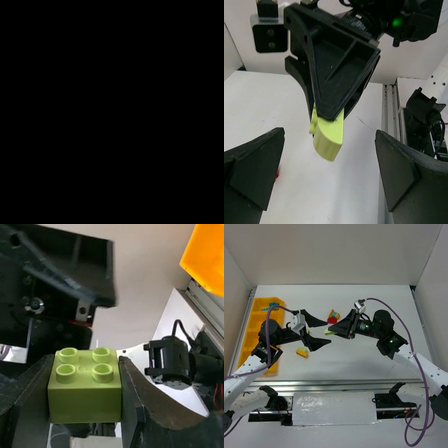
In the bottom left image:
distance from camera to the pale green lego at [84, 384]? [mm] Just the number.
120

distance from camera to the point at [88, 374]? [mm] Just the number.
128

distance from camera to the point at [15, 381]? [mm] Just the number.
104

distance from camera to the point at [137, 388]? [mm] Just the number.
99

